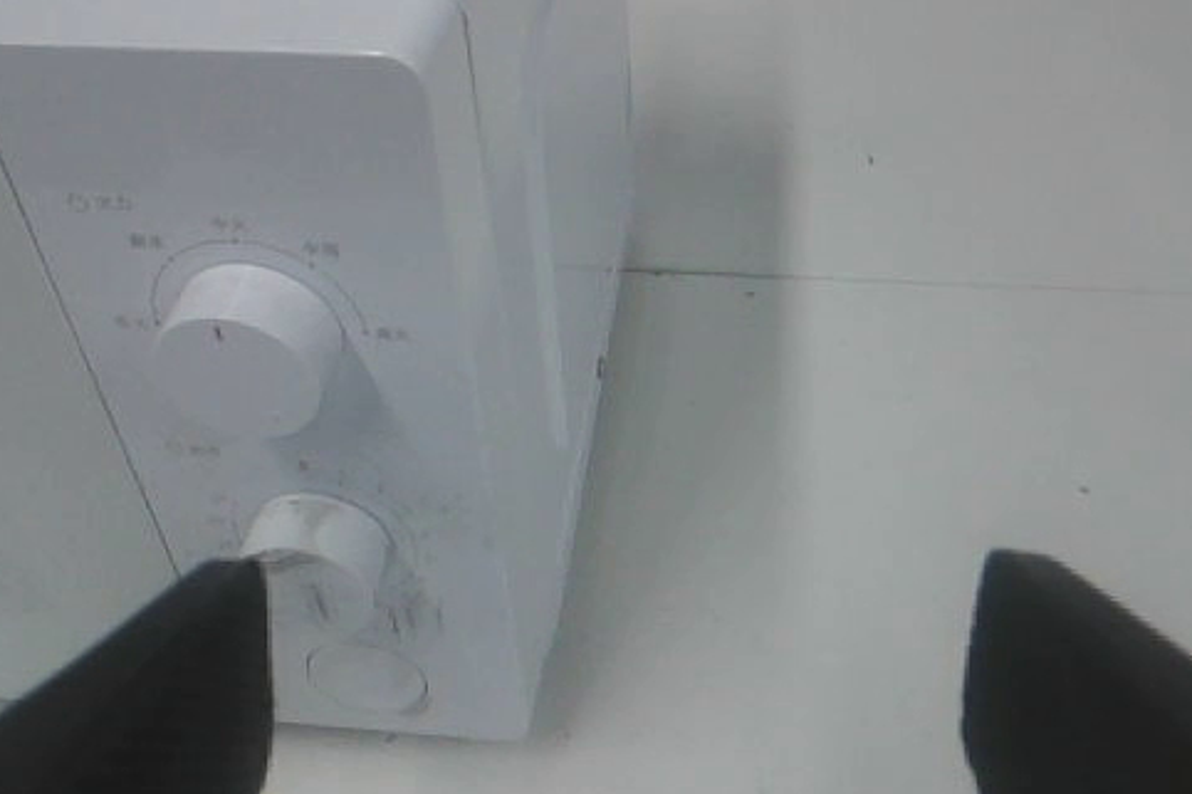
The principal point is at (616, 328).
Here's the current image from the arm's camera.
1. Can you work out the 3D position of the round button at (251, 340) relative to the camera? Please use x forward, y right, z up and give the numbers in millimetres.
(258, -76, -3)
